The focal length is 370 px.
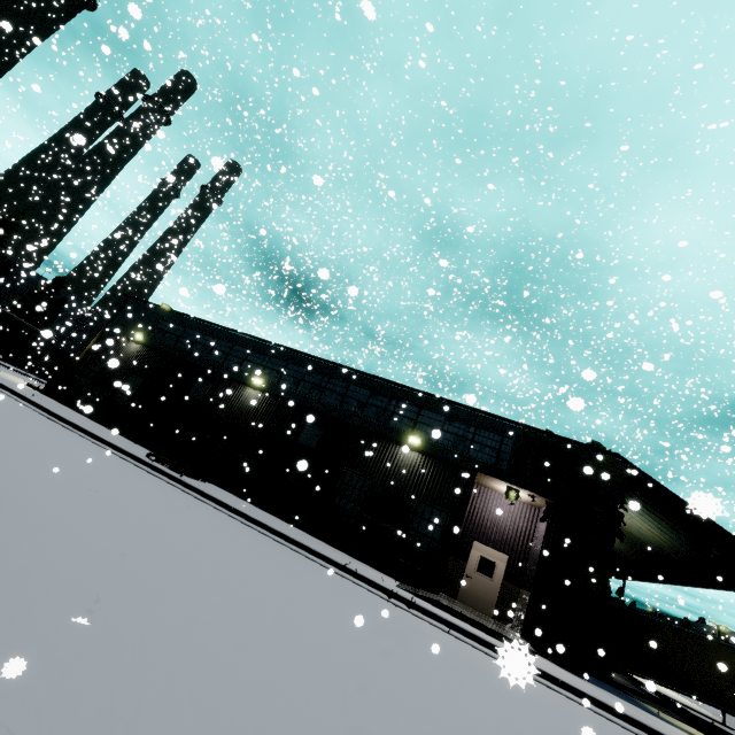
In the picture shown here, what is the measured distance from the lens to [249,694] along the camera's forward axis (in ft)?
10.6

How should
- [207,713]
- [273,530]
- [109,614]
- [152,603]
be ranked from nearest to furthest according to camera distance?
[207,713], [109,614], [152,603], [273,530]

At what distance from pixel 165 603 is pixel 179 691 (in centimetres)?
156

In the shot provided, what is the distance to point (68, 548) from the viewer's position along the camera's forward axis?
14.3 ft

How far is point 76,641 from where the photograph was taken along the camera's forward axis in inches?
112

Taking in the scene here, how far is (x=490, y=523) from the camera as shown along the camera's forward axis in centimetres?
1658

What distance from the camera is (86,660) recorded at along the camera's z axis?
8.91 ft

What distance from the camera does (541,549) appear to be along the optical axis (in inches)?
554

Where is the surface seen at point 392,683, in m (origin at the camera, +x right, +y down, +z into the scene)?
(0.33, 4.29, 4.98)

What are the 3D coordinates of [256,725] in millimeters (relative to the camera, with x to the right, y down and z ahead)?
(-868, 2802, 2879)

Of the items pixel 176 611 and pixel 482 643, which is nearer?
pixel 176 611

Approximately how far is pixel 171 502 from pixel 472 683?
833cm

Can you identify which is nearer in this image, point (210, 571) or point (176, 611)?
point (176, 611)

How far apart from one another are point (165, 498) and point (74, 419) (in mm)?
10076

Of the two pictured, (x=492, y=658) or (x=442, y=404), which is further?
(x=442, y=404)

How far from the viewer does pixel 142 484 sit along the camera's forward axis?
10.8 meters

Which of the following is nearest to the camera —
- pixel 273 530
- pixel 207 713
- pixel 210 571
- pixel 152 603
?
pixel 207 713

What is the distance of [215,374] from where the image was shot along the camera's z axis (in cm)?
2077

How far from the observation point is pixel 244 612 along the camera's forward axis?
4949 millimetres

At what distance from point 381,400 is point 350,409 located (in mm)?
1619

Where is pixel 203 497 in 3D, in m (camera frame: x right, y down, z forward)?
(-5.90, 4.70, 13.25)

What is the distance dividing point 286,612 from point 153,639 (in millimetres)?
2856

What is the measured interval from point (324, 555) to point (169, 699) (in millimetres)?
9941
